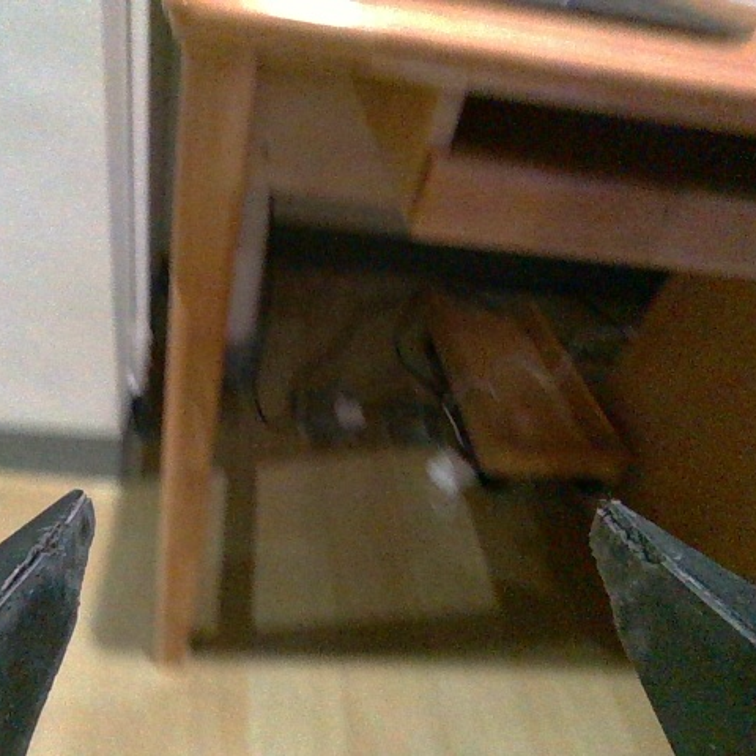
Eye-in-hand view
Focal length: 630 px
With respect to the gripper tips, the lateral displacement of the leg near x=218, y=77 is 42 mm to the left.
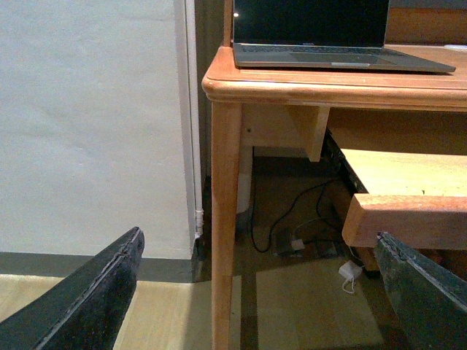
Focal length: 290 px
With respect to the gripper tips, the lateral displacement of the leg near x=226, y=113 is 16 mm to the left.
